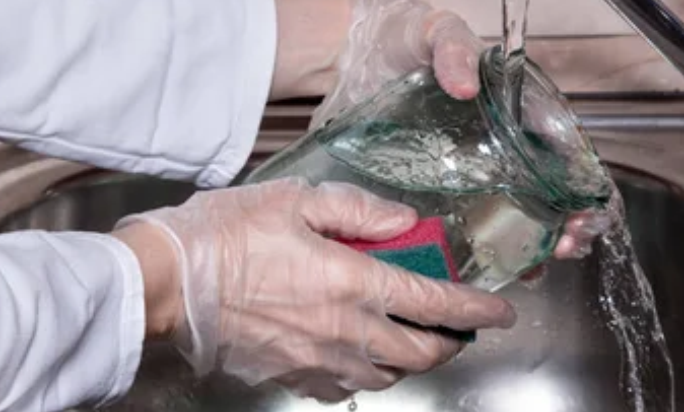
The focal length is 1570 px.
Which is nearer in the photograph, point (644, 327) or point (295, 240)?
point (295, 240)

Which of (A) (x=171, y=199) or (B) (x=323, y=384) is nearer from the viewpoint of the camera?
(B) (x=323, y=384)

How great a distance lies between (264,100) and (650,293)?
28 cm

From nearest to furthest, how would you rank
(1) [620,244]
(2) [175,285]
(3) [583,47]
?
(2) [175,285] < (1) [620,244] < (3) [583,47]

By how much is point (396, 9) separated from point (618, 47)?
245mm

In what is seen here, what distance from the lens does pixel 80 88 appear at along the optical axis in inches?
36.9

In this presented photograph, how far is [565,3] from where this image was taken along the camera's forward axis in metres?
1.18

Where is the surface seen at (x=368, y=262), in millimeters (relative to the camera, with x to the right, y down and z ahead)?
(13, 29, 801)

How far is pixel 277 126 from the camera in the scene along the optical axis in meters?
1.14

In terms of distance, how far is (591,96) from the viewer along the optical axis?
1.17 metres

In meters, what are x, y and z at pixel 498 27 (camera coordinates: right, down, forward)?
(0.12, -0.13, 1.18)

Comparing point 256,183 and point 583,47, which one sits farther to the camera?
point 583,47

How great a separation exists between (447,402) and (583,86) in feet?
0.88

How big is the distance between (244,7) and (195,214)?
217 mm

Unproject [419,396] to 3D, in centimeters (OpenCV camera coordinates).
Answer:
(5, 13, 107)

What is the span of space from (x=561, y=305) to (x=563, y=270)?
1.0 inches

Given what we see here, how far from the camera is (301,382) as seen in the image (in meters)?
0.86

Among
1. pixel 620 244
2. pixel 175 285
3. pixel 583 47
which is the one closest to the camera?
pixel 175 285

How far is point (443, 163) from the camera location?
81cm

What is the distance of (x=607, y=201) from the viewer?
79 centimetres

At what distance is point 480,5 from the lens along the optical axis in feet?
3.86

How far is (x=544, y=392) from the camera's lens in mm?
1072

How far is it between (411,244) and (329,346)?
0.08 meters
